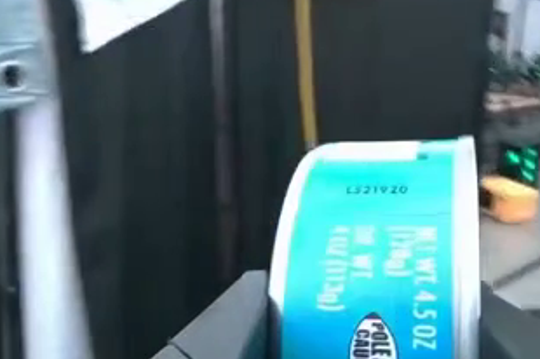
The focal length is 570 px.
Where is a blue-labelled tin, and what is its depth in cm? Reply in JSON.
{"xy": [377, 241], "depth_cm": 9.0}
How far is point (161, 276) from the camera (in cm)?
150.3
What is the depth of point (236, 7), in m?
1.651
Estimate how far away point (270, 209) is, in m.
1.852
